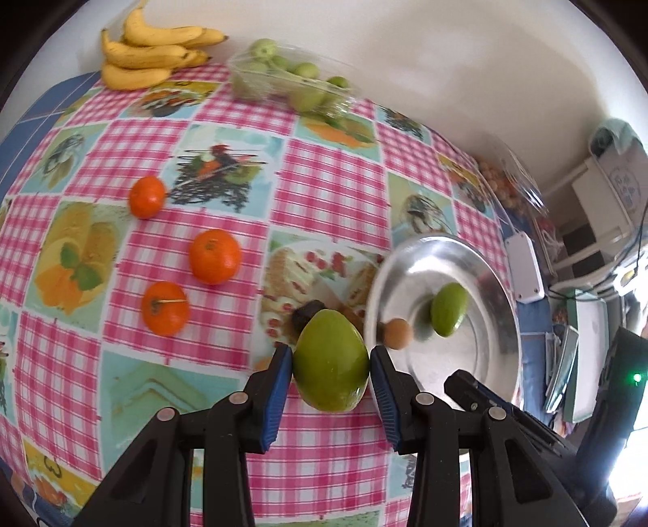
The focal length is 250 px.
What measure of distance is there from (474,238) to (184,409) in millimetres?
397

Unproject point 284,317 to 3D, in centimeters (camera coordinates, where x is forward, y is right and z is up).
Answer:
(19.1, -3.4, -2.5)

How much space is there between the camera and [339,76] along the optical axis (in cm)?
28.2

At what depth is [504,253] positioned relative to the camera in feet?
1.140

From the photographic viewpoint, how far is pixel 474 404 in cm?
14.2

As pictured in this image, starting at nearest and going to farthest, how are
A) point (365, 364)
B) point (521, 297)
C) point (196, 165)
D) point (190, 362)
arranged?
point (365, 364) → point (190, 362) → point (196, 165) → point (521, 297)

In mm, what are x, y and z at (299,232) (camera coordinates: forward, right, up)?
(218, -26, 47)

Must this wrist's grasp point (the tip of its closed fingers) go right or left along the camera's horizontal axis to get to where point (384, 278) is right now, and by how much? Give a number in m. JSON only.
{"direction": "right", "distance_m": 0.045}

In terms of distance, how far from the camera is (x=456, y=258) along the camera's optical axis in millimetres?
261

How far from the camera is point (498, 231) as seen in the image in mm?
361

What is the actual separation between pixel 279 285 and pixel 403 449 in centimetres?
15.6

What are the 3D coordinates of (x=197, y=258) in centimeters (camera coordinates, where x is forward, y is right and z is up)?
(15.0, -8.8, 1.8)

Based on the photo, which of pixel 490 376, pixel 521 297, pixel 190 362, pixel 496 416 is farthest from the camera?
pixel 521 297

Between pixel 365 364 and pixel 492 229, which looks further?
pixel 492 229

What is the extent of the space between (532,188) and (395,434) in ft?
1.770

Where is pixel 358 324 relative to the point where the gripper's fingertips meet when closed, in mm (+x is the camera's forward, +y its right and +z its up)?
(81, 26, 2)

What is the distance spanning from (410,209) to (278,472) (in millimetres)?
303

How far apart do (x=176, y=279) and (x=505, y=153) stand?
56.7 centimetres

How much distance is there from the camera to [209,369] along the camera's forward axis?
0.517ft

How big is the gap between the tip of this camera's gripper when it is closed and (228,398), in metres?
0.063

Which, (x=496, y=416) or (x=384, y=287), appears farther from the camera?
(x=384, y=287)

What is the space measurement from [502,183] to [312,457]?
0.597m

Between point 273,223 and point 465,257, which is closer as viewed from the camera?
point 273,223

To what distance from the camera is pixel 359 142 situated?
0.288 meters

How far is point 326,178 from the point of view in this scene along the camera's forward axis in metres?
0.249

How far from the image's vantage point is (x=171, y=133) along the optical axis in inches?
7.89

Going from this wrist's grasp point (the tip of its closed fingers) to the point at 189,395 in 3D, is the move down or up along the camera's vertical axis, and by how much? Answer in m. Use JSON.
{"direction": "down", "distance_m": 0.043}
